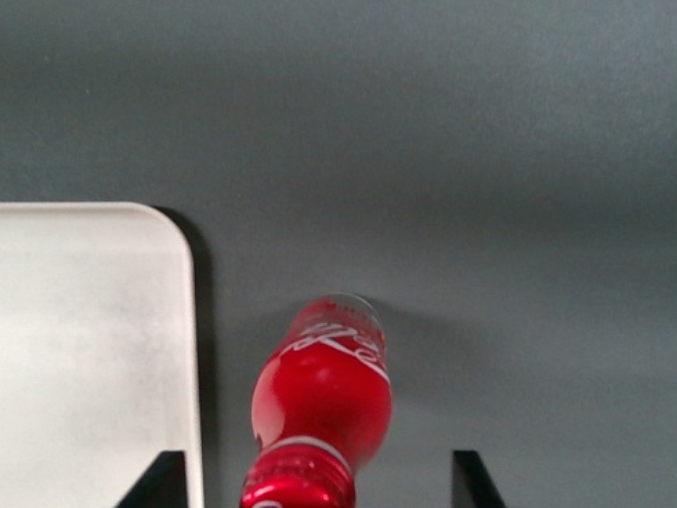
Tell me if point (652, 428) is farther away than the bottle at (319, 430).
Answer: yes
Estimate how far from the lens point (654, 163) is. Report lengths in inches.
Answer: 11.2 inches
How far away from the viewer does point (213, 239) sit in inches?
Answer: 11.6 inches
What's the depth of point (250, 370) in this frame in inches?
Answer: 11.7 inches
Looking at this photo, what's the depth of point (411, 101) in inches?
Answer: 11.2 inches
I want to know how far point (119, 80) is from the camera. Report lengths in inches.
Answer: 11.4 inches
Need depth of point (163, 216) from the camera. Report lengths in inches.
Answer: 11.4 inches
